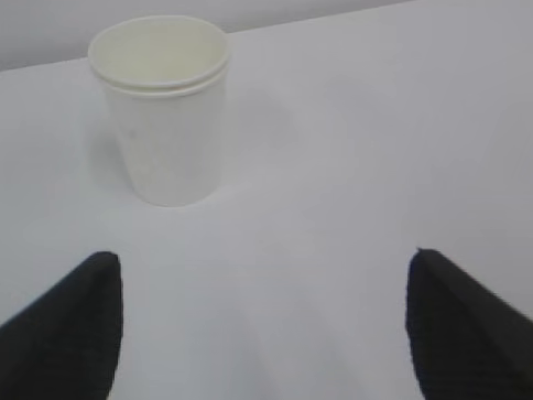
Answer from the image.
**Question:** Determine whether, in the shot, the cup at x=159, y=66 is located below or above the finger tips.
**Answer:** above

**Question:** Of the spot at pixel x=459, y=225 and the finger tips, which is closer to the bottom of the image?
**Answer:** the finger tips

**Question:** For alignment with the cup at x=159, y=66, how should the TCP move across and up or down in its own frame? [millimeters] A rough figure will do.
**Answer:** left by 58 millimeters, then up by 10 millimeters

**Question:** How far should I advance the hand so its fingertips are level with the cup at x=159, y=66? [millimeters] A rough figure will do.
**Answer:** 200 millimeters

